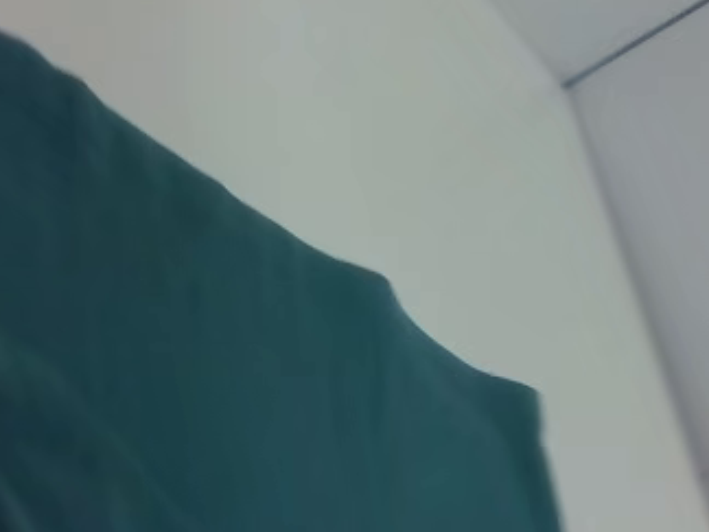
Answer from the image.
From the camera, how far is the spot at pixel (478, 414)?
Somewhere near 65.8cm.
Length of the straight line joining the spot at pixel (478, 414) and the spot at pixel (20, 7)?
I'd say 30.3cm.
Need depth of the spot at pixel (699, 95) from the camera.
113.4cm, roughly.
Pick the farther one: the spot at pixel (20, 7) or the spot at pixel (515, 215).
It would be the spot at pixel (515, 215).
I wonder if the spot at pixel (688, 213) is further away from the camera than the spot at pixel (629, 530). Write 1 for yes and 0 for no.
1
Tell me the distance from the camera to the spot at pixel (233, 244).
It's roughly 52.9cm from the lens.
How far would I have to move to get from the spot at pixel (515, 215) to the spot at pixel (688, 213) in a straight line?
25.6cm
